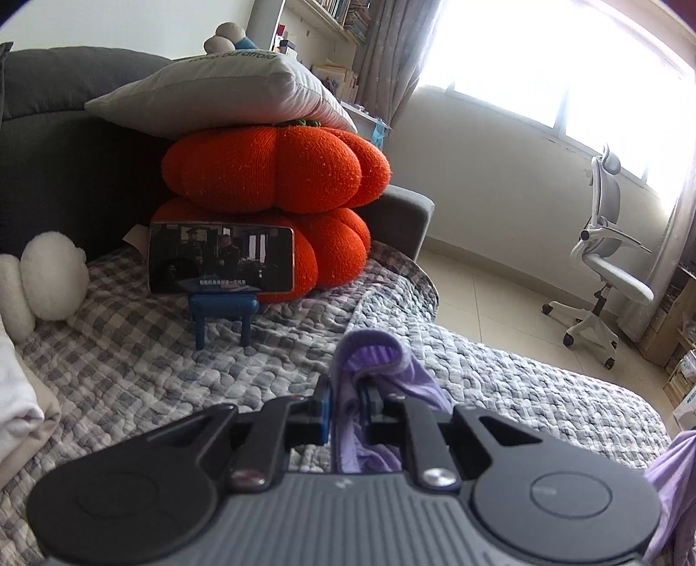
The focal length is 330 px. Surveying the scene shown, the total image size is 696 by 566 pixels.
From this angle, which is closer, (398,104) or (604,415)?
(604,415)

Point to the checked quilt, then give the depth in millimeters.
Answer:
(130, 357), 292 millimeters

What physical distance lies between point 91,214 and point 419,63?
191.4cm

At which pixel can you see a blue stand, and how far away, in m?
(224,312), 0.320 m

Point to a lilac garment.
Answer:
[379,357]

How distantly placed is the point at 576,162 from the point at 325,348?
7.112 ft

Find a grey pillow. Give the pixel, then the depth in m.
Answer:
[218,95], 0.316 m

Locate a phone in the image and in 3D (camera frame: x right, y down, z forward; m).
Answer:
(221, 257), at (-0.128, -0.053, 0.325)

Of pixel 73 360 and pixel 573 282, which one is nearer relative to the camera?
pixel 73 360

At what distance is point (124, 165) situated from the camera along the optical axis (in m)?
0.419

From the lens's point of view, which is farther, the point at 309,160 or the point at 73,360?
the point at 309,160

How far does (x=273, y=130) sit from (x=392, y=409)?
0.414 metres

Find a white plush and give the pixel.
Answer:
[51,283]

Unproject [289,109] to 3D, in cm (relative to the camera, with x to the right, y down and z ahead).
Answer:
(-6.8, -25.2, 35.6)

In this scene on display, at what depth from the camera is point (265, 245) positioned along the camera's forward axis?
35.0 cm

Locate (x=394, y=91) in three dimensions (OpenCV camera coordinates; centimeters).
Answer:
(31.6, -130.4, 163.8)

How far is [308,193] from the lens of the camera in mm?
384

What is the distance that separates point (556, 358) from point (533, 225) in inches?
38.64

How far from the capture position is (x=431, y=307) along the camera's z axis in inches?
26.13

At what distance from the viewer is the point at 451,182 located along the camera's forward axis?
1.880 m

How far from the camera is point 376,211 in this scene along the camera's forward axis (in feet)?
2.069

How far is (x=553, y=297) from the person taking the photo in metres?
1.936

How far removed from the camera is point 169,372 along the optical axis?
290 mm
